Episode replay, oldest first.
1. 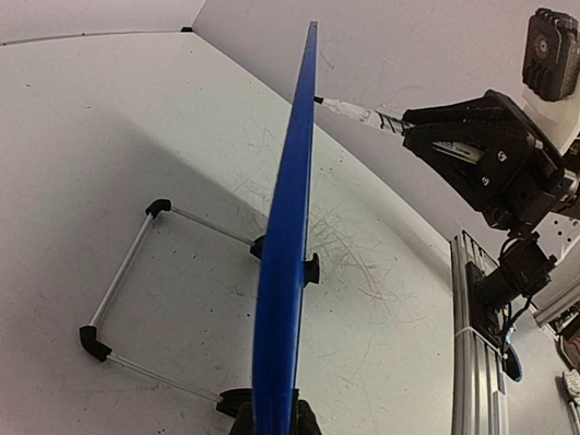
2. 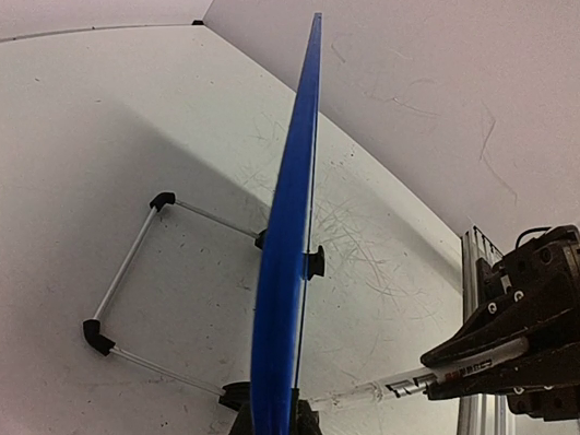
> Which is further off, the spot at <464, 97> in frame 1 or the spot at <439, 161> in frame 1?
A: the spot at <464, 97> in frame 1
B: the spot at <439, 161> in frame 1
A
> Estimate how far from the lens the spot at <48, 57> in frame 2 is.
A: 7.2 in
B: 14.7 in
B
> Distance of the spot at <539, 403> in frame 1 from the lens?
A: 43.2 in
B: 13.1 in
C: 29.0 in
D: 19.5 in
D
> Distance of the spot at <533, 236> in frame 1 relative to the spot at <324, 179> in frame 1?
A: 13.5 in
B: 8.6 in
A
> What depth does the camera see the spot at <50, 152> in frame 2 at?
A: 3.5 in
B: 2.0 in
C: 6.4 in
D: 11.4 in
D
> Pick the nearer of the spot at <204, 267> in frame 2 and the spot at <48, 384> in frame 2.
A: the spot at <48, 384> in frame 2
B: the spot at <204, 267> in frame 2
A
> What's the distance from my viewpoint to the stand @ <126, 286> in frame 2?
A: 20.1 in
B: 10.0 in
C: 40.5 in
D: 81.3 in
B
